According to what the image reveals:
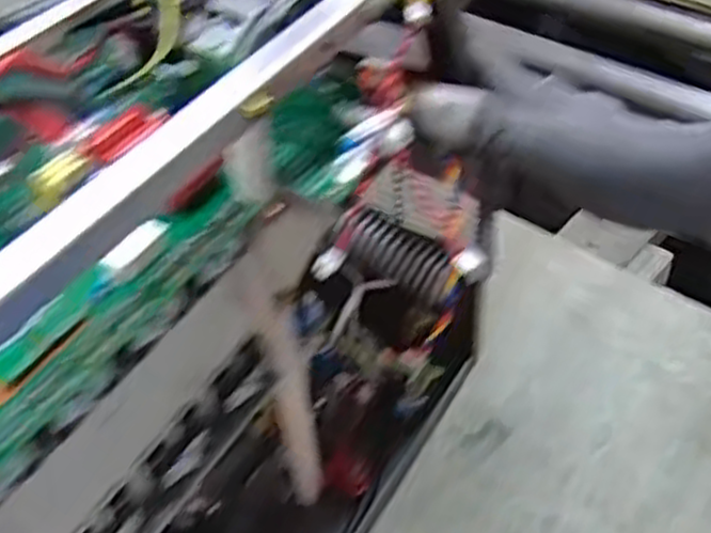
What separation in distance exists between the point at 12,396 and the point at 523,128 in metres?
0.235

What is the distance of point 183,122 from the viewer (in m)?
0.315

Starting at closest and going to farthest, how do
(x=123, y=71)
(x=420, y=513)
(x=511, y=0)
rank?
(x=123, y=71) → (x=420, y=513) → (x=511, y=0)

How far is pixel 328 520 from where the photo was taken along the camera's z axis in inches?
19.78

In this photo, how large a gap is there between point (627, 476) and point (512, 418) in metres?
0.080

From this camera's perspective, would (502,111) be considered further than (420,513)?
No

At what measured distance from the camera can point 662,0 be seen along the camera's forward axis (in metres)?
0.964

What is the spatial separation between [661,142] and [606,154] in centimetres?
2.5

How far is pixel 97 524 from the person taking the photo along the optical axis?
0.339m

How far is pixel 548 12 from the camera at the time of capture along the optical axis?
3.493 feet

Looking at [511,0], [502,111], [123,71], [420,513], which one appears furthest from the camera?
[511,0]

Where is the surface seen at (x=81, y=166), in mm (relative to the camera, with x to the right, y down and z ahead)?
(-113, -41, 334)

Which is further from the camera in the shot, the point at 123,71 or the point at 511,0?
the point at 511,0

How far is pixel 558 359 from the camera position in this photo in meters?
0.590

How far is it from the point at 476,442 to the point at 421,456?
0.041 meters

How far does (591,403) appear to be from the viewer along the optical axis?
564 mm

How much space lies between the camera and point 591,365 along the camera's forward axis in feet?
1.915

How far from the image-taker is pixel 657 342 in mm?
586

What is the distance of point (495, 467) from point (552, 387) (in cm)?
7.9

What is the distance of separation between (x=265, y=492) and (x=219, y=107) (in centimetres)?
28.1

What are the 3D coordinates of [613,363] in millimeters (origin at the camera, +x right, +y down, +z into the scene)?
(181, 68, 582)

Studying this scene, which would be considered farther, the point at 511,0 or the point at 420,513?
the point at 511,0

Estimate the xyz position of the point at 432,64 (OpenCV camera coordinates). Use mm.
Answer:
(39, -102, 409)
